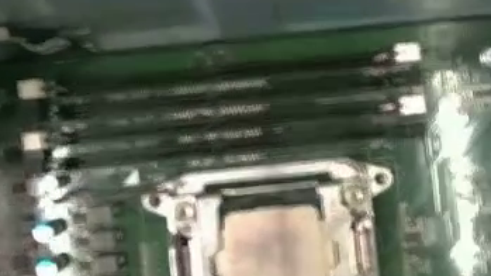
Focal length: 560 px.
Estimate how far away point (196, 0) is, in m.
0.173
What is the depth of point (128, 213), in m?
0.231
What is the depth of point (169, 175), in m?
0.232
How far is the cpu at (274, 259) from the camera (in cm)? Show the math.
True size: about 4.6 cm
Edge pixels: (216, 269), (328, 250)
Apparent size = sqrt((328 - 216)^2 + (269 - 250)^2) = 114 px
Distance from the camera = focal length * true size / apparent size = 560 * 4.6 / 114 = 22.6 cm
